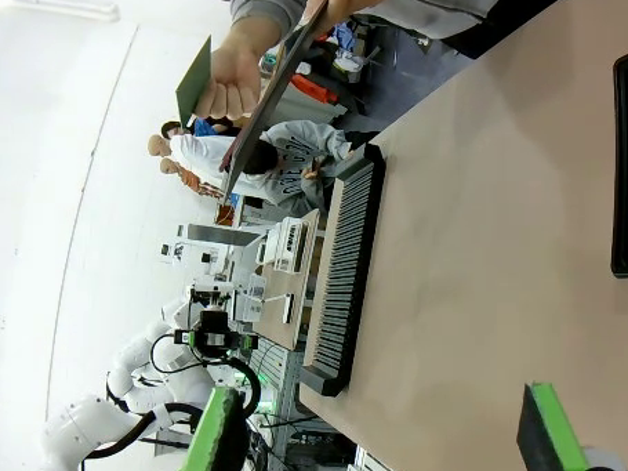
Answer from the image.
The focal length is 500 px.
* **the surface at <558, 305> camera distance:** 1.3 feet.
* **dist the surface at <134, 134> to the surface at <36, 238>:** 5.3 feet.
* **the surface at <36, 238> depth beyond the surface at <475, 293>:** 14.2 feet.
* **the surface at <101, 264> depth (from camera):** 16.7 feet.
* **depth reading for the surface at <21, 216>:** 15.8 feet.
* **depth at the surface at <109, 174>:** 17.2 feet.
